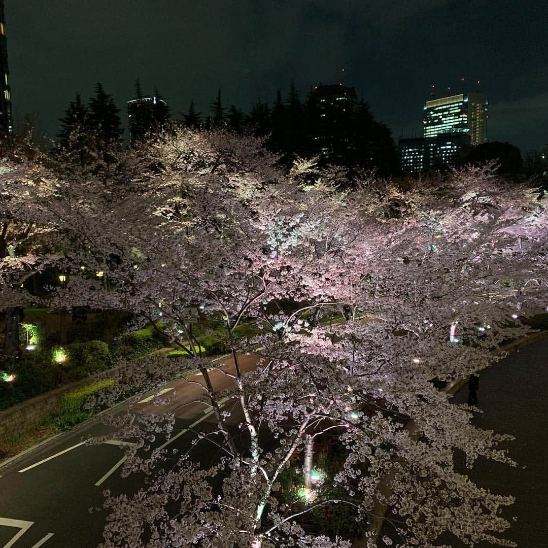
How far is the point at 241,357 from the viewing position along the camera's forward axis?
17562 mm

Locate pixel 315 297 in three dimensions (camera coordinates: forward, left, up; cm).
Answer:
(895, -95, -53)

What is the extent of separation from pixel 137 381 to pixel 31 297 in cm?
485

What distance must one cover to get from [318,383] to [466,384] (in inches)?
448

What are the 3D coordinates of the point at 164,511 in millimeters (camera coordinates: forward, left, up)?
(5008, 1412, -3049)

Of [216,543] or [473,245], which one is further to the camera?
[473,245]

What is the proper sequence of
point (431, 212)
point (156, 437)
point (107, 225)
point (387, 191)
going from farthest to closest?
point (387, 191) > point (431, 212) > point (156, 437) > point (107, 225)

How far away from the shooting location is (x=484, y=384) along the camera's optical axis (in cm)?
1452

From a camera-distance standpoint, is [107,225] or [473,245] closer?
[107,225]

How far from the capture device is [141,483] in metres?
8.86

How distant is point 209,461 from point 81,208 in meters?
8.45

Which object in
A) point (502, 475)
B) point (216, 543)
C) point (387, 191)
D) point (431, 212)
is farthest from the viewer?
point (387, 191)

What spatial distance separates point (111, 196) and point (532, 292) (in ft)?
59.3

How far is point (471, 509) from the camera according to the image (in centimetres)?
472

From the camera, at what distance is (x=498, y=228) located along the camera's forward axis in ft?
43.5

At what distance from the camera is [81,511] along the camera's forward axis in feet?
26.1

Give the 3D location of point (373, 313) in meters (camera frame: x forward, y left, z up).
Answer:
(8.88, -2.27, -0.91)

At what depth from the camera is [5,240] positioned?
44.8ft

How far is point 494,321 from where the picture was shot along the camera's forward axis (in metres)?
14.9

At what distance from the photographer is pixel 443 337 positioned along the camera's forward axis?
828 cm

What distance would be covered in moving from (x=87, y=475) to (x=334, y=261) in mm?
7708

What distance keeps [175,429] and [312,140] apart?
86.7 feet

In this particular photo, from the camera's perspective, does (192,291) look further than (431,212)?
No
